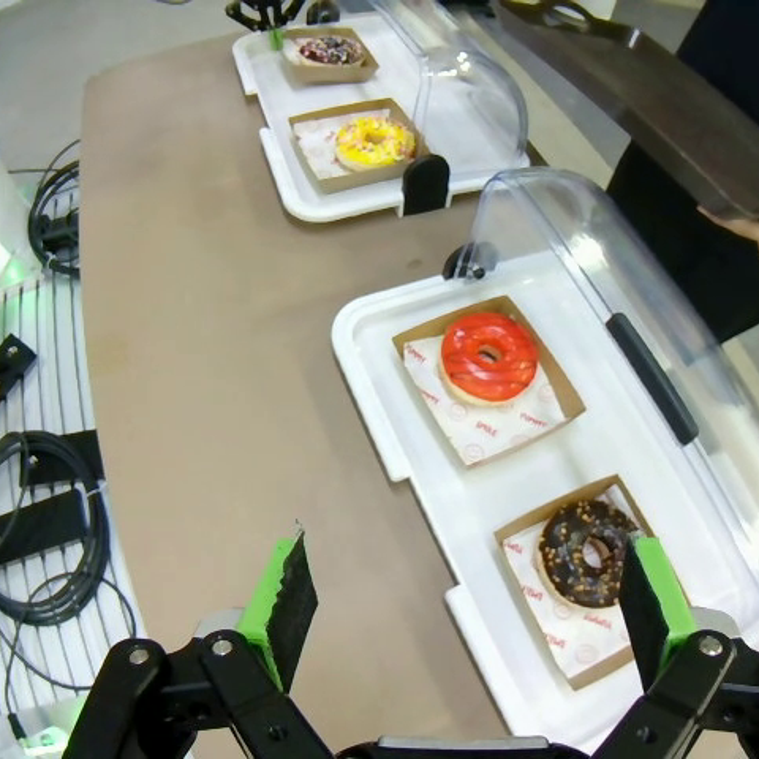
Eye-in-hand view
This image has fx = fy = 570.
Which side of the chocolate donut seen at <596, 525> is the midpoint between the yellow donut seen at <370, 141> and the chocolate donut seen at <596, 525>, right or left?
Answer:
left
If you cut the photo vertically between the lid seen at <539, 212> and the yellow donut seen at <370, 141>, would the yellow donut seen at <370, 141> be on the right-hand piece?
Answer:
no
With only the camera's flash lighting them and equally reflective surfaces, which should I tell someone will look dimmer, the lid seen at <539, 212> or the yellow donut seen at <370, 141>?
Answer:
the yellow donut
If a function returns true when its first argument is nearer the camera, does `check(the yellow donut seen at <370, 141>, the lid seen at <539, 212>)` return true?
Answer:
no
